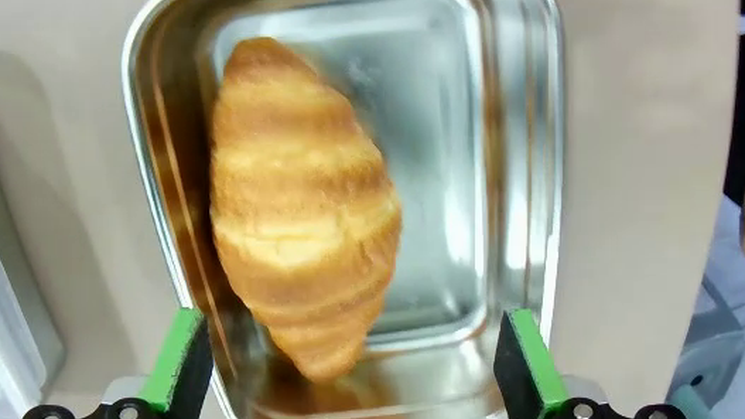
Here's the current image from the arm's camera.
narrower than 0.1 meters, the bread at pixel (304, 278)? yes
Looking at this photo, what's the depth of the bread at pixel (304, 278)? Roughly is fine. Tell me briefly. The depth of the bread at pixel (304, 278) is 17 centimeters.
